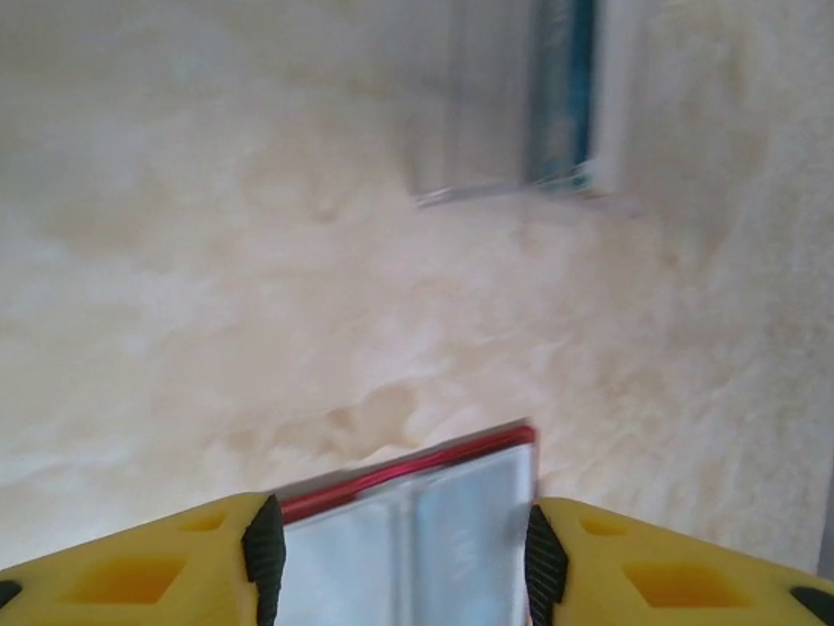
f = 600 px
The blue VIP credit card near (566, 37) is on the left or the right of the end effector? right
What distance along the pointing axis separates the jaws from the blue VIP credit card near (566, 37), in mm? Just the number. 131
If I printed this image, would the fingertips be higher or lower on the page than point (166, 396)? lower
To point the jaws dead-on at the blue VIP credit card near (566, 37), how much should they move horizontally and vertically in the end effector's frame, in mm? right by 50 and up by 66
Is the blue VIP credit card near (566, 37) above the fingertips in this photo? yes
